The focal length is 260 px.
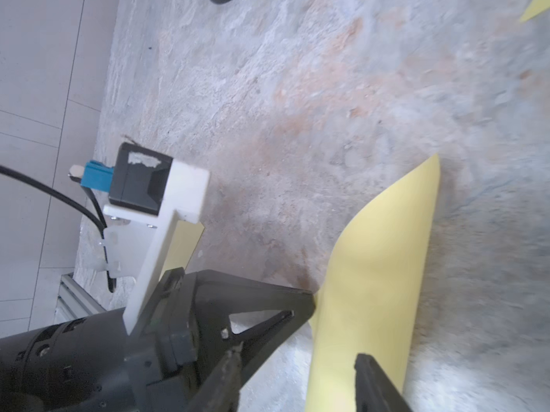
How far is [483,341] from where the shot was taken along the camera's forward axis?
4.88 inches

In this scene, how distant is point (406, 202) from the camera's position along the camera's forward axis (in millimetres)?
150

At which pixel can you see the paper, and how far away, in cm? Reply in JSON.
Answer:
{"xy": [378, 273], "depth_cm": 15.5}

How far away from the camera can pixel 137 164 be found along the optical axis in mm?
145

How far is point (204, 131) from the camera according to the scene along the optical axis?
1.058 feet

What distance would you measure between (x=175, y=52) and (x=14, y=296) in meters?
0.57

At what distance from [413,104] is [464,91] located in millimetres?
27

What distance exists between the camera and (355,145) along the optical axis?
7.41 inches

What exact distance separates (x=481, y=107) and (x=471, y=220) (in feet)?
0.20

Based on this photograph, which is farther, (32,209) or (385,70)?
(32,209)

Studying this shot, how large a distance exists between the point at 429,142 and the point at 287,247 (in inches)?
4.94

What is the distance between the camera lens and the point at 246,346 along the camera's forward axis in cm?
17.2

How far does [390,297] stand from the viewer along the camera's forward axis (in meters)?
0.15

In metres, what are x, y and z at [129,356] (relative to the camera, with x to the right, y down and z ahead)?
(-0.068, 0.066, 0.127)

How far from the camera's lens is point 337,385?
6.43 inches

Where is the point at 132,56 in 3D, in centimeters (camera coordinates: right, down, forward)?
(-25.7, -25.4, 51.2)

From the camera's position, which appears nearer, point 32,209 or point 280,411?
point 280,411

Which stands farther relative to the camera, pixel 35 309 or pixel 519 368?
pixel 35 309
